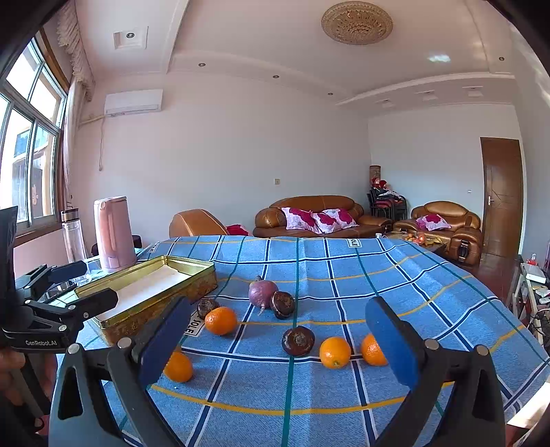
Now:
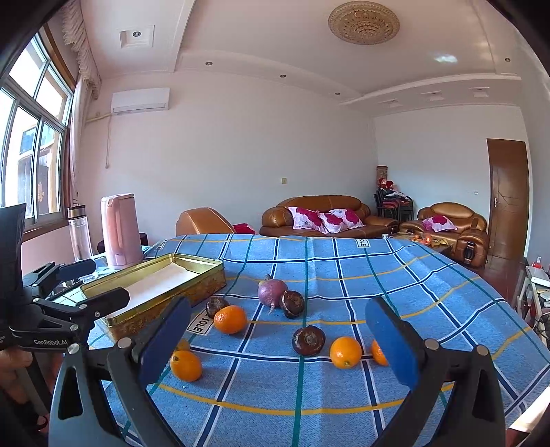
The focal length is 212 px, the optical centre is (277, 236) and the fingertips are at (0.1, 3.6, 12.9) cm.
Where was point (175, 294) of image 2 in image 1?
[167, 295]
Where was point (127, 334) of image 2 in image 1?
[122, 335]
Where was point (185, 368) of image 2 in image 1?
[176, 369]
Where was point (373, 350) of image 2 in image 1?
[363, 350]
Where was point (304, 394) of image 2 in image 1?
[293, 395]
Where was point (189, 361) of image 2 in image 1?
[180, 362]
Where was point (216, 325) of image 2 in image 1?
[207, 326]
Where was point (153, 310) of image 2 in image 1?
[146, 312]
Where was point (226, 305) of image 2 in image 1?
[216, 306]
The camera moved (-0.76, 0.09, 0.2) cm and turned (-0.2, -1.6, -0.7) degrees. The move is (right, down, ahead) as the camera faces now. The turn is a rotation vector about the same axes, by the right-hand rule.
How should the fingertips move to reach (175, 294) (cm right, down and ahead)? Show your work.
In image 1: (167, 295)
Lens distortion: too large to triangulate
Estimated depth: about 30.8 cm
Right of the camera: about -16.7 cm
Down from the camera: about 9.4 cm
Offset = (right, down, depth) - fingertips = (-16.7, 9.4, 30.8) - (0.1, 3.6, 12.9) = (-16.8, 5.8, 17.9) cm
Would the fingertips close on that exact spot? no
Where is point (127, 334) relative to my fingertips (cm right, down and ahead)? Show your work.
In image 1: (122, 335)
Lens distortion: too large to triangulate
Estimated depth: about 21.8 cm
Right of the camera: about -21.1 cm
Down from the camera: about 13.7 cm
Offset = (right, down, depth) - fingertips = (-21.1, 13.7, 21.8) - (0.1, 3.6, 12.9) = (-21.2, 10.1, 8.9) cm
Would the fingertips close on that exact spot? no
